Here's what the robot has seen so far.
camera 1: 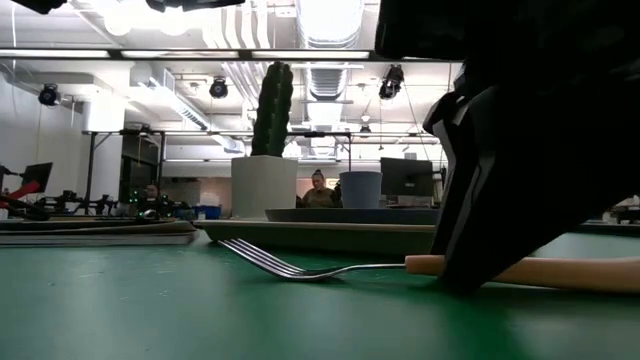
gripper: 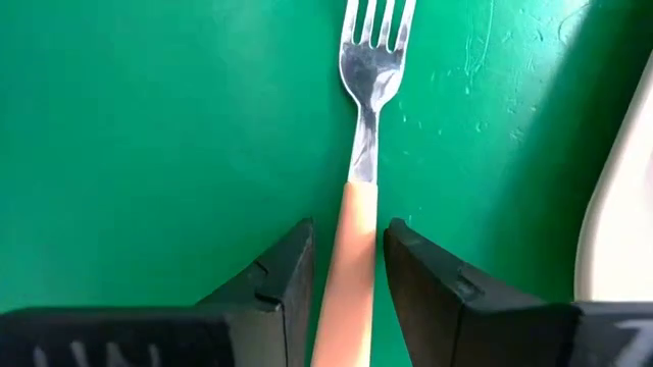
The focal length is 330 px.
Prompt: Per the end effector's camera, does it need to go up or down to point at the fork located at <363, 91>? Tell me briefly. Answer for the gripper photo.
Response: Up, in the image.

